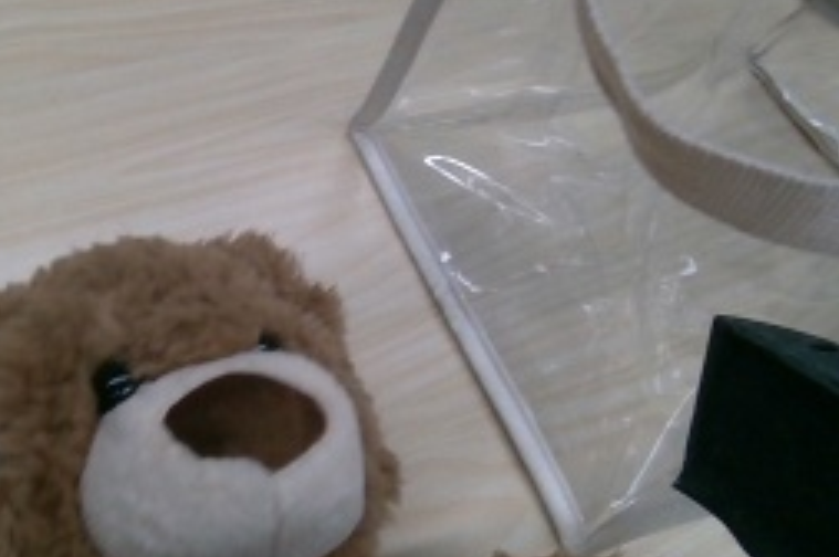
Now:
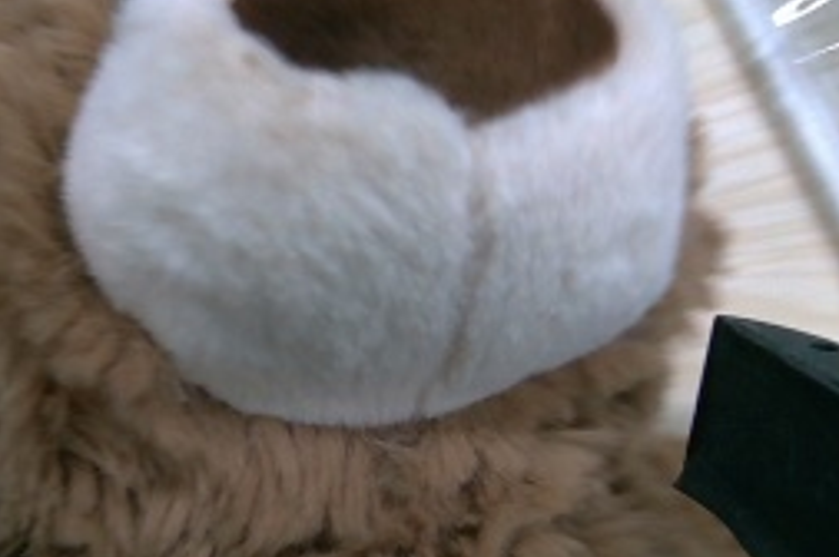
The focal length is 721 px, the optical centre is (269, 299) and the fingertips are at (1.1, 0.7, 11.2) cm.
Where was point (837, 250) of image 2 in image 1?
[493, 421]
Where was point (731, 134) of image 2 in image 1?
[427, 348]
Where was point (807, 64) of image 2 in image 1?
[465, 298]
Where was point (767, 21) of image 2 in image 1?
[441, 269]
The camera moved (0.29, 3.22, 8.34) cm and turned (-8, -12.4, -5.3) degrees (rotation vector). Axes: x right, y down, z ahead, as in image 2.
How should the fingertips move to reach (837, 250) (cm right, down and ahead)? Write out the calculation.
In image 1: (493, 421)
Lens distortion: small
Without the rotation = (493, 421) rotated by (8, 12.4, 5.3) degrees = (665, 355)
Parallax in x = 665 - 837 = -172 px
Pixels from centre = 665 - 269 = 396 px
Depth = (focal length * move right - pixels from centre * move ahead) / parallax = (721 * 0.29 - 396 * 8.34) / (-172) = (209.09 - 3302.64) / (-172) = -3093.55 / (-172) = 18.0 cm
Right of the camera ≈ 14.4 cm
Down from the camera ≈ -1.2 cm
Offset = (right, down, depth) - fingertips = (14.4, -1.2, 18.0) - (1.1, 0.7, 11.2) = (13.3, -1.9, 6.8) cm
Between the fingers? no
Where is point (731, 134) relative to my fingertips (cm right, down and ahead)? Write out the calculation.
In image 1: (427, 348)
Lens distortion: small
Without the rotation = (427, 348) rotated by (8, 12.4, 5.3) degrees = (600, 270)
Parallax in y = 270 - 134 = 136 px
Pixels from centre = 270 - 299 = -29 px
Depth = (focal length * move down - pixels from centre * move ahead) / parallax = (721 * 3.22 - (-29) * 8.34) / 136 = (2321.62 - (-241.86)) / 136 = 2563.48 / 136 = 18.8 cm
Right of the camera ≈ 12.2 cm
Down from the camera ≈ -4.4 cm
Offset = (right, down, depth) - fingertips = (12.2, -4.4, 18.8) - (1.1, 0.7, 11.2) = (11.1, -5.1, 7.6) cm
Between the fingers? no
